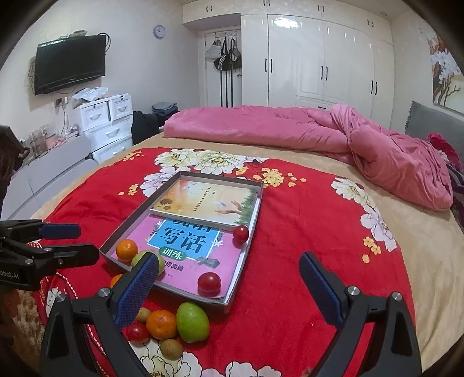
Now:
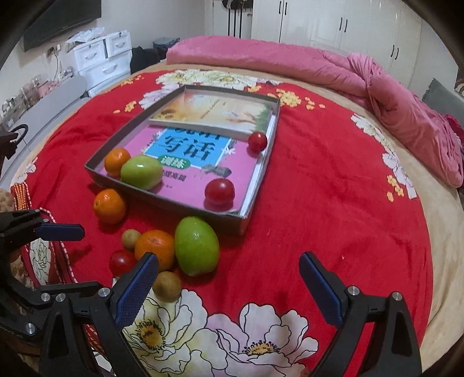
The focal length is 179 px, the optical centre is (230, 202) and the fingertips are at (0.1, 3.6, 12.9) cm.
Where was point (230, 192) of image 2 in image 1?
[217, 284]
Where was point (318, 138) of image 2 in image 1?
[297, 219]
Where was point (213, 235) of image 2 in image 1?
[204, 316]
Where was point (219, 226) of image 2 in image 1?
[208, 309]
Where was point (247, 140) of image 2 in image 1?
[233, 232]
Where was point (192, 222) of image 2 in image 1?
[189, 307]
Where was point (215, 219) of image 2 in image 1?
[205, 304]
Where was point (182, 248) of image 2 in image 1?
[182, 324]
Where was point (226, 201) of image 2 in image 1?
[214, 290]
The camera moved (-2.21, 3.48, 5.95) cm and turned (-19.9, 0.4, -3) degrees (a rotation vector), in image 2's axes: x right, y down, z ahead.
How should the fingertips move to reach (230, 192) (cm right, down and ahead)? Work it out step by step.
Same point in image 1: (217, 284)
Lens distortion: too large to triangulate
Estimated depth ~ 17.5 cm
Right of the camera = (x - centre x) * depth / focal length = (230 - 230) * 17.5 / 179 = 0.0 cm
Down from the camera = (y - centre y) * depth / focal length = (192 - 202) * 17.5 / 179 = -1.0 cm
Offset = (right, down, depth) - fingertips = (0.0, -1.0, 17.5) - (0.1, 3.6, 12.9) = (-0.1, -4.6, 4.6) cm
Between the fingers? no
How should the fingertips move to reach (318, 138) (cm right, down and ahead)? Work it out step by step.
Same point in image 1: (297, 219)
Lens distortion: too large to triangulate
Estimated depth ~ 27.0 cm
Right of the camera ~ 15.4 cm
Down from the camera ~ -11.2 cm
Offset = (right, down, depth) - fingertips = (15.4, -11.2, 27.0) - (0.1, 3.6, 12.9) = (15.3, -14.8, 14.1) cm
Between the fingers? no
